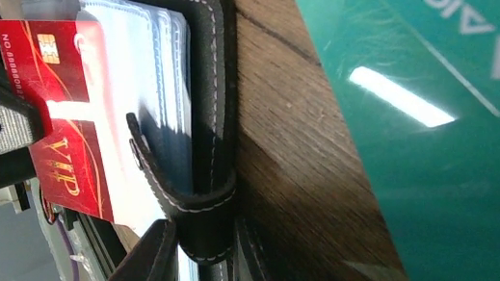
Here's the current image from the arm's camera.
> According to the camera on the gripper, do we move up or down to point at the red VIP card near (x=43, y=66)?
up
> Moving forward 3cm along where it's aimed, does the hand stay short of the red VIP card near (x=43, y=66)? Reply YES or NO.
YES
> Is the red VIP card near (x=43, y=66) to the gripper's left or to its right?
left
